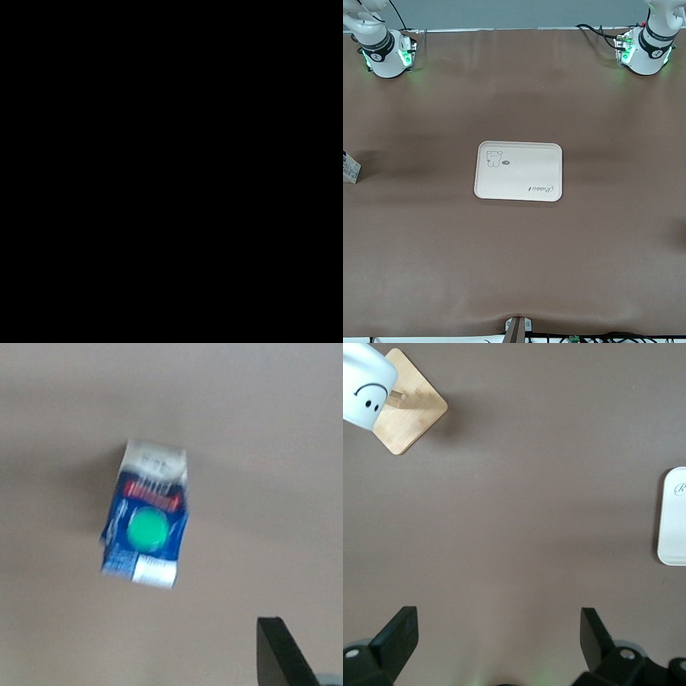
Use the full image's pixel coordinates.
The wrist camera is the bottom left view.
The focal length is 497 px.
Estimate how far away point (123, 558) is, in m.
0.457
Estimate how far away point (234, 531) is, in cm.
65.9
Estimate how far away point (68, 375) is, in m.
0.615
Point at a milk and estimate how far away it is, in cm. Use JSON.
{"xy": [146, 516], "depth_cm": 44.5}
